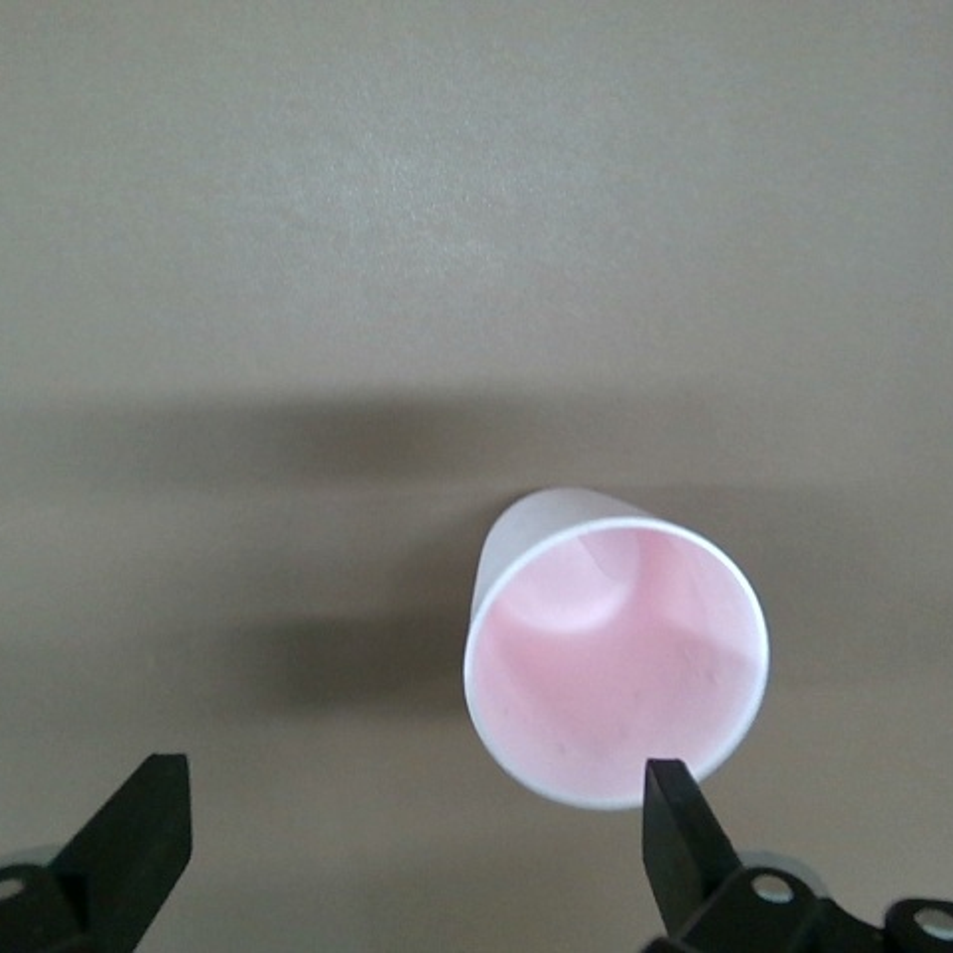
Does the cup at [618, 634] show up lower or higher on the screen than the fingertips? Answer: higher
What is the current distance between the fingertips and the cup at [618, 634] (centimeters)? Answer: ~10.8 cm
